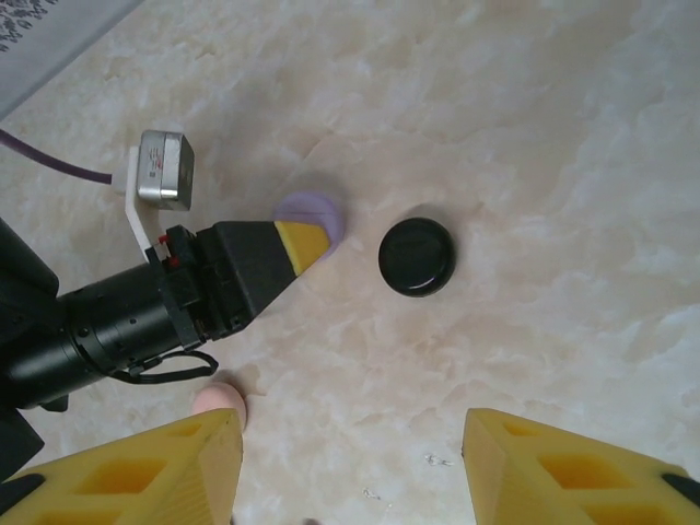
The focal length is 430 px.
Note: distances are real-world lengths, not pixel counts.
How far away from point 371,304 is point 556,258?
118mm

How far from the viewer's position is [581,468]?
0.232 feet

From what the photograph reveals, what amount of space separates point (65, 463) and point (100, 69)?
572 mm

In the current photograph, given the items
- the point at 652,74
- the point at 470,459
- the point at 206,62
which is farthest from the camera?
the point at 206,62

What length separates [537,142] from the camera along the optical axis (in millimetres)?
249

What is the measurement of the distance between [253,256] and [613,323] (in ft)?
0.646

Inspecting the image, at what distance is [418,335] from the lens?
0.895ft

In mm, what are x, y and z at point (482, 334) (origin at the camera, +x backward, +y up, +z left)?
(-253, -39, -78)

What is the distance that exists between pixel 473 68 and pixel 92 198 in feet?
1.405

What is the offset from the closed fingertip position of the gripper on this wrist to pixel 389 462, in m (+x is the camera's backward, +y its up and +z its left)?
(-0.179, -0.089, -0.025)

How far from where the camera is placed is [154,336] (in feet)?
0.796

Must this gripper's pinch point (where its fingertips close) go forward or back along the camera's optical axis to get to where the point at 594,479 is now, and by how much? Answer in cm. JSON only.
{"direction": "back", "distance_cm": 2.4}

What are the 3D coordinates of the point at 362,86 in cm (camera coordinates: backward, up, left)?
(-31.5, 13.2, -0.9)

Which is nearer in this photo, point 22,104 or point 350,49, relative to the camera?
point 350,49

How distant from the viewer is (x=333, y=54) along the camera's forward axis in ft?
1.089

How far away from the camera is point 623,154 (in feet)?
0.743

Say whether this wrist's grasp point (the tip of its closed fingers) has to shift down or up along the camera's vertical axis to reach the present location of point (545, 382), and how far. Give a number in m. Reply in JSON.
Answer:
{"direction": "down", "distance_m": 0.028}

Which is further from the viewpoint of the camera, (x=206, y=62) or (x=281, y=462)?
(x=206, y=62)

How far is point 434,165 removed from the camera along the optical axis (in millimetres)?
280

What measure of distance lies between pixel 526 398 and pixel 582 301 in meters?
0.061

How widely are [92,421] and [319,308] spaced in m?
0.303

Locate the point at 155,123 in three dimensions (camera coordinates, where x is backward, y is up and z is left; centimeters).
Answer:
(-43.9, 14.8, 20.0)

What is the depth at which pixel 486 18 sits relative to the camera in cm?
27.3

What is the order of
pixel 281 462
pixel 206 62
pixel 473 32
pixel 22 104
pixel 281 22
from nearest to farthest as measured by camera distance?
pixel 473 32
pixel 281 462
pixel 281 22
pixel 206 62
pixel 22 104

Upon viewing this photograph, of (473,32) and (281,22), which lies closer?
(473,32)

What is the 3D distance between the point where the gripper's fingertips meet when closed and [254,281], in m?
0.165

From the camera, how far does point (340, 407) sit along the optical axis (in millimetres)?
295
